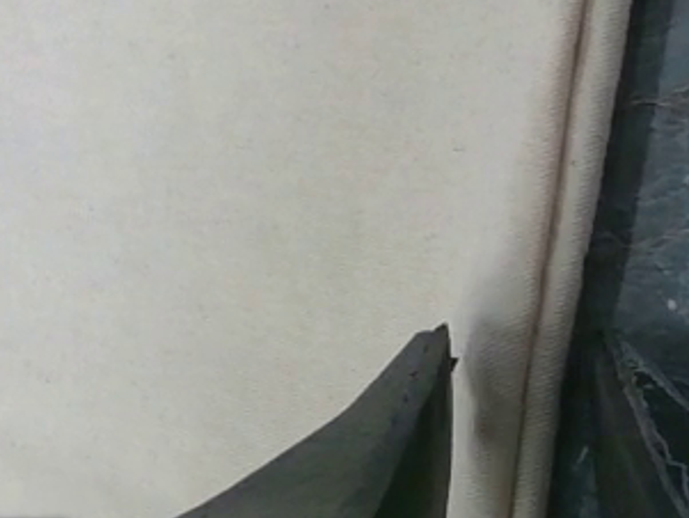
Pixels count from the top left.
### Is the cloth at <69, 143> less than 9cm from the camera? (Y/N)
N

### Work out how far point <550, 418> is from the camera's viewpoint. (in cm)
Its depth is about 14.9cm.

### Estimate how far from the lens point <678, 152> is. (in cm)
Point <678, 152> sits about 14.5cm away.

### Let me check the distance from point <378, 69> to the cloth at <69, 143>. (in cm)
I get 8.5cm.

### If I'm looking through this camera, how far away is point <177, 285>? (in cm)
Its depth is about 20.2cm.

